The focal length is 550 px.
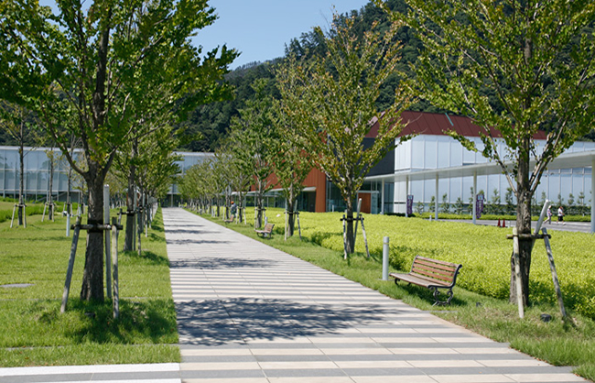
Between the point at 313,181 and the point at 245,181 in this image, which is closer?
the point at 245,181

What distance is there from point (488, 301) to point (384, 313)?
1872 mm

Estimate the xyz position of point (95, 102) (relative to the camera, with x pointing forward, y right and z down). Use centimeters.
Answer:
(791, -289, -128)

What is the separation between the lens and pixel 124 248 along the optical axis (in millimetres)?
16484

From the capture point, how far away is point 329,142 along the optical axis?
17.0 metres

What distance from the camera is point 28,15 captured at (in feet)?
23.9

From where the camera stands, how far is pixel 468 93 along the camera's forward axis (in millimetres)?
9586

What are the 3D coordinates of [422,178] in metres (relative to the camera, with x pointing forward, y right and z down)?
(49.44, 11.21, -1.19)

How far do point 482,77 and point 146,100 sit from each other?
222 inches

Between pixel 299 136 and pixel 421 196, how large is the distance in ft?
112

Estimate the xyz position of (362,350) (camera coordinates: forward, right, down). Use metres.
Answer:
(6.62, 0.79, 1.91)

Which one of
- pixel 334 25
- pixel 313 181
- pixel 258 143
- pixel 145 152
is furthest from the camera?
pixel 313 181

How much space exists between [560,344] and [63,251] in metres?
14.2

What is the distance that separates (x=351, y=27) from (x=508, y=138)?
9.64 meters

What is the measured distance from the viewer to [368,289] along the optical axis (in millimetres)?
11633

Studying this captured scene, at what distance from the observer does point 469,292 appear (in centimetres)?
1141

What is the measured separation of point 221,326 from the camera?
759cm

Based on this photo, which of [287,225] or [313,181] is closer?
[287,225]

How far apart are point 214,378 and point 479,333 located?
4.17 meters

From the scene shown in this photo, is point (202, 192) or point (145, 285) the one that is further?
point (202, 192)

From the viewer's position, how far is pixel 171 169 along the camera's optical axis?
98.0ft

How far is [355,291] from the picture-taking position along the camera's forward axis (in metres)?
11.3

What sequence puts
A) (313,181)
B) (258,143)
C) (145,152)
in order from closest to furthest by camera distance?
(145,152), (258,143), (313,181)
